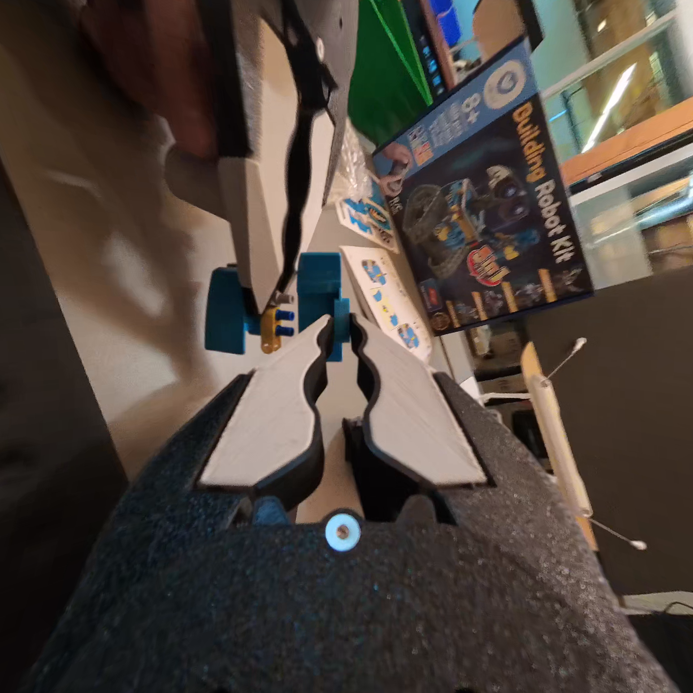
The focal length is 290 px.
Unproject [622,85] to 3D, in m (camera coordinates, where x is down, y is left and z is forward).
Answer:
(-2.709, -2.867, 3.021)

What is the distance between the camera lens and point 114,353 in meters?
0.12

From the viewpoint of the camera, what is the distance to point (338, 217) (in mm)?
332

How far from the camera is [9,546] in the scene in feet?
0.26

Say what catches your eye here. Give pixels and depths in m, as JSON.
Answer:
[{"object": "printed kit box", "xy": [487, 195], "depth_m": 0.409}]

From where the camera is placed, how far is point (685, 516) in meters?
0.41

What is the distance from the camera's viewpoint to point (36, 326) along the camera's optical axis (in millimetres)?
96

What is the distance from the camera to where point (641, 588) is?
41.9cm

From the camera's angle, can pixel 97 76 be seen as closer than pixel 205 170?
No

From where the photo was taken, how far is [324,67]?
0.415 feet

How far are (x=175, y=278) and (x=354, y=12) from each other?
15.5 cm

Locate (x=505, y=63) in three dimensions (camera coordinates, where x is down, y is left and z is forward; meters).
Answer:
(-0.349, -0.196, 0.358)

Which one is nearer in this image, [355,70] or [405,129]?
[355,70]

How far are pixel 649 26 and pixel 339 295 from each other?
4459mm

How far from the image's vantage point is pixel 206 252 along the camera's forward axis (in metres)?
0.18

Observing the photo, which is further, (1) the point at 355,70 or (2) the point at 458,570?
(1) the point at 355,70

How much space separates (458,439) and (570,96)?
4.99 meters

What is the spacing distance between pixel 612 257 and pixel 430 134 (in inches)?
174.38
